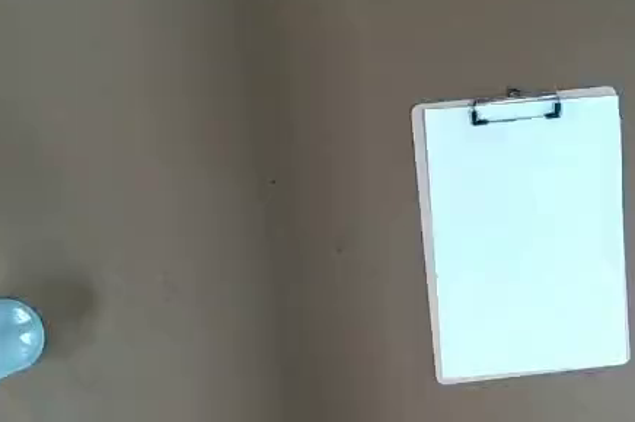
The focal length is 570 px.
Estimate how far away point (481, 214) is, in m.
0.609
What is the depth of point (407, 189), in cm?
60.8
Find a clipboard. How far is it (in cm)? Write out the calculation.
Pixel: (519, 169)
Edge pixels: (513, 89), (536, 373)
Size in pixels = √((536 − 513)² + (373 − 89)²) = 285 px
Actual size ≈ 31.3 cm
Distance = focal length × actual size ÷ size in pixels = 570 × 31.3 ÷ 285 = 62.6 cm
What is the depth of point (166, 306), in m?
0.616
